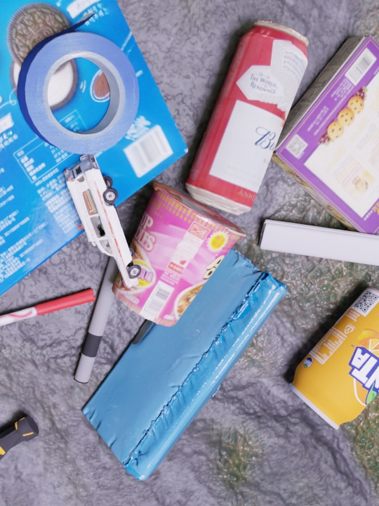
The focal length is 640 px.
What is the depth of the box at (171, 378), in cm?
64.3
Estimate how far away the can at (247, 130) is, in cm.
59.9
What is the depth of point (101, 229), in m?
0.511
